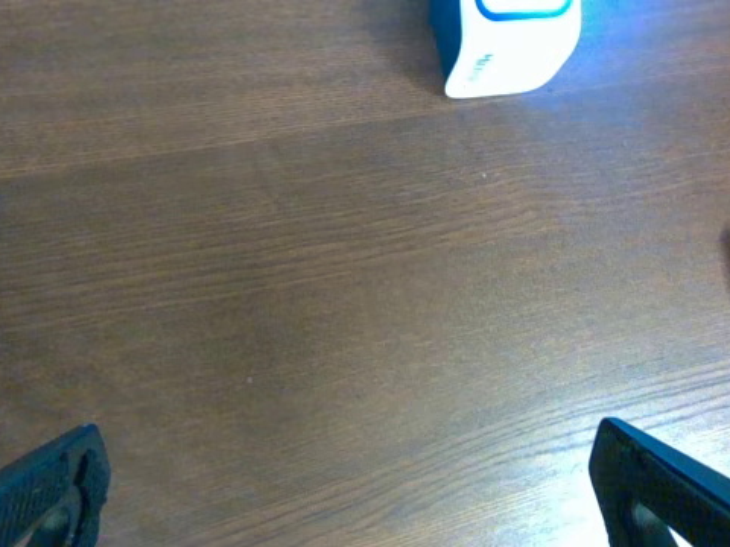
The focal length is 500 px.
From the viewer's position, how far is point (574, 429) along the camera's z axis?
1.212 feet

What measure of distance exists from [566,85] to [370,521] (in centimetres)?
37.0

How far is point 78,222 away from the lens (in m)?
0.318

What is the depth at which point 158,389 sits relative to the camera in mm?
314

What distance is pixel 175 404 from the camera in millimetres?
315

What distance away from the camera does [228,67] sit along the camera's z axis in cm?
35.2

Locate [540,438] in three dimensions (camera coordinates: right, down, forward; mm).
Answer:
(129, 121, 363)

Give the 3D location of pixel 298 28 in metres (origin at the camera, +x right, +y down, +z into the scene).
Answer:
(-0.050, -0.184, 0.367)

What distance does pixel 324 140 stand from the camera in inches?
14.18

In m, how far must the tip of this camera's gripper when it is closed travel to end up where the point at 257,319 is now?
0.248

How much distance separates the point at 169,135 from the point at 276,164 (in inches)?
2.95

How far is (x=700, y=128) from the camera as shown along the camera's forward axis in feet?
1.421

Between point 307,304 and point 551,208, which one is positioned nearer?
point 307,304

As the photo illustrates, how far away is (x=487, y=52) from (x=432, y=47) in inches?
2.61

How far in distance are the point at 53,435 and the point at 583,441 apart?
36.3cm

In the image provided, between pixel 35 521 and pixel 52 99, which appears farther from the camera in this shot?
pixel 52 99

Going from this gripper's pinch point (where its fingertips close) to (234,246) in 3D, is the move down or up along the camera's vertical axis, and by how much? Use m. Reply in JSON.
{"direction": "up", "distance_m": 0.052}

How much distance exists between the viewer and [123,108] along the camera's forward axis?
1.093 ft

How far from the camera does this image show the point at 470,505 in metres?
0.345

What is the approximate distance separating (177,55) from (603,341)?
1.249 ft

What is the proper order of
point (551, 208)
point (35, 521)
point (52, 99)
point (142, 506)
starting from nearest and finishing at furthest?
1. point (35, 521)
2. point (142, 506)
3. point (52, 99)
4. point (551, 208)

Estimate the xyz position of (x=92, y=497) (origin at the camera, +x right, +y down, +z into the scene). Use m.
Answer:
(-0.051, 0.042, 0.091)

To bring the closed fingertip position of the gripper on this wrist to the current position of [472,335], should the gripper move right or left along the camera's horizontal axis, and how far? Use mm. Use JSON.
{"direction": "right", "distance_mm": 82}

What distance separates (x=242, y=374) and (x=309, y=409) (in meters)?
0.051

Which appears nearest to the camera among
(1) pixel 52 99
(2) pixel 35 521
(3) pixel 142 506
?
(2) pixel 35 521

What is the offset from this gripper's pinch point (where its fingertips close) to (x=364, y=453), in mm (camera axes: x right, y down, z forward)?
(3, 89, 240)
